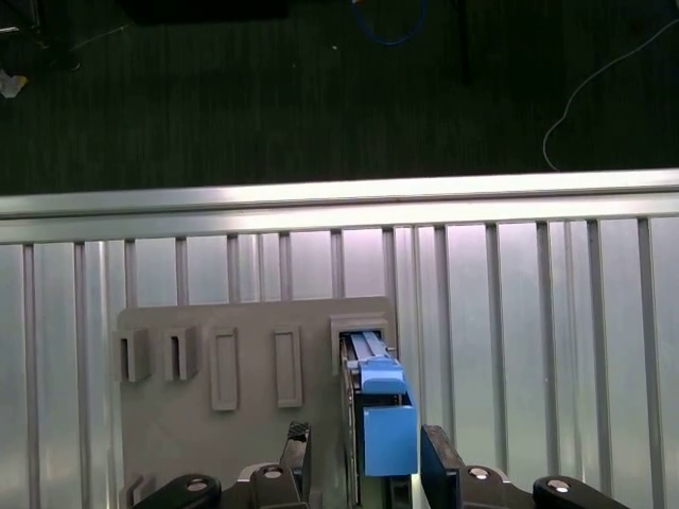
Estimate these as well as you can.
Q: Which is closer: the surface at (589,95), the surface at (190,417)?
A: surface at (190,417)
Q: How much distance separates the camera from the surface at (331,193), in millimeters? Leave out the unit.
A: 321
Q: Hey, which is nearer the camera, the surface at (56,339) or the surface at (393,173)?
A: surface at (56,339)
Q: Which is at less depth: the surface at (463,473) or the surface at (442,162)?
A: surface at (463,473)
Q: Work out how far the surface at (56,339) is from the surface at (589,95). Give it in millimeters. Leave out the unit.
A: 1339
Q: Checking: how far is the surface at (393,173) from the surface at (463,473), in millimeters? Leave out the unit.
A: 1064
